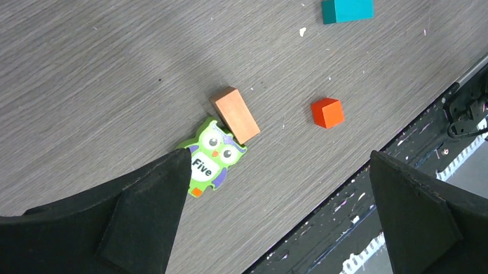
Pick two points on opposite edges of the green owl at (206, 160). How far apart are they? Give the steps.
Real size ≈ 5.4 cm
Endpoints: (185, 140), (225, 177)
Apparent size = sqrt((225 - 185)^2 + (177 - 140)^2) = 54 px
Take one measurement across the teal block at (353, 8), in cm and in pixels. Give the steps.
Real size ≈ 5.6 cm
Endpoints: (322, 12), (373, 6)
Apparent size = sqrt((373 - 322)^2 + (12 - 6)^2) = 51 px
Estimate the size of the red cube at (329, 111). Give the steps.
Real size ≈ 3.5 cm
Endpoints: (312, 117), (342, 107)
Apparent size = sqrt((342 - 312)^2 + (117 - 107)^2) = 32 px
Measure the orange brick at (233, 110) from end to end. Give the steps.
Real size ≈ 5.3 cm
Endpoints: (222, 92), (250, 139)
Apparent size = sqrt((250 - 222)^2 + (139 - 92)^2) = 55 px
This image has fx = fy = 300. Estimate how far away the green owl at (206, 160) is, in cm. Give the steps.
Depth = focal length * real size / apparent size = 300 * 5.4 / 54 = 30.0 cm
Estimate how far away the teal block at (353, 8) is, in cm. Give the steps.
Depth = focal length * real size / apparent size = 300 * 5.6 / 51 = 32.9 cm
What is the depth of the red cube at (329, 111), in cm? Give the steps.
Depth = focal length * real size / apparent size = 300 * 3.5 / 32 = 32.8 cm
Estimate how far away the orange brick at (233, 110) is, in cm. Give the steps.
Depth = focal length * real size / apparent size = 300 * 5.3 / 55 = 28.9 cm
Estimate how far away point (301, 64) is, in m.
0.33
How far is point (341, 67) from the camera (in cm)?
35.7
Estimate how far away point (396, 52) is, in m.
0.39
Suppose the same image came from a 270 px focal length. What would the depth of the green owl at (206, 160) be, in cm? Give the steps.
Depth = focal length * real size / apparent size = 270 * 5.4 / 54 = 27.0 cm
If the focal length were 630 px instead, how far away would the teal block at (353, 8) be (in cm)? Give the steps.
Depth = focal length * real size / apparent size = 630 * 5.6 / 51 = 69.2 cm
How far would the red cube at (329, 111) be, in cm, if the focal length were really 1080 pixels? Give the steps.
Depth = focal length * real size / apparent size = 1080 * 3.5 / 32 = 118.1 cm
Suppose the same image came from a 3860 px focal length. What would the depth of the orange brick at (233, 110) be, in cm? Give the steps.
Depth = focal length * real size / apparent size = 3860 * 5.3 / 55 = 372.0 cm
